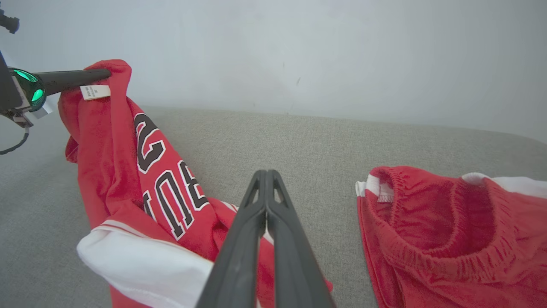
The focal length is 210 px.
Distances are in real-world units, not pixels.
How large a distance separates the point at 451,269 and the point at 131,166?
274 millimetres

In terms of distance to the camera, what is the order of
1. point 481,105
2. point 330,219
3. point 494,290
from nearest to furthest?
point 494,290, point 330,219, point 481,105

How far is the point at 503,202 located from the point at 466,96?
358 mm

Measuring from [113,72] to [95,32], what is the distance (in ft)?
1.330

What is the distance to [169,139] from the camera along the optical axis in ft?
1.054

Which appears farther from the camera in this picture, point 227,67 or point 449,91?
point 227,67

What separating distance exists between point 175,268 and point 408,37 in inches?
17.95

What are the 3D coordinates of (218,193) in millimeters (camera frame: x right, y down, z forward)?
(-62, 46, 236)

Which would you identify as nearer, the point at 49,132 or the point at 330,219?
the point at 330,219

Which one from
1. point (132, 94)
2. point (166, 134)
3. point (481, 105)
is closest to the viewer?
point (166, 134)

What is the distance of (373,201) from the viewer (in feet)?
0.633

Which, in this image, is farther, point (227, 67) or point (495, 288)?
point (227, 67)

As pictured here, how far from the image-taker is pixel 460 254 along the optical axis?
139mm

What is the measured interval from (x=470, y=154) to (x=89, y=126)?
0.469m

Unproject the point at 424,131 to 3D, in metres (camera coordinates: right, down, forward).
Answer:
(0.225, -0.031, 0.308)

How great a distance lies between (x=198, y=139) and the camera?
317 mm

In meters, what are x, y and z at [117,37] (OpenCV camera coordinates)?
(-0.393, -0.293, 0.516)

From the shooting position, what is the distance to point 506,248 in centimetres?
11.3

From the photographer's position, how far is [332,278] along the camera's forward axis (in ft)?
0.552

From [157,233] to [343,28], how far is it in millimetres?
416

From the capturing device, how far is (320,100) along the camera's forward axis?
1.573 ft

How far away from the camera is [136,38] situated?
504mm

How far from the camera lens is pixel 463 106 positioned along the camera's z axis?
15.64 inches
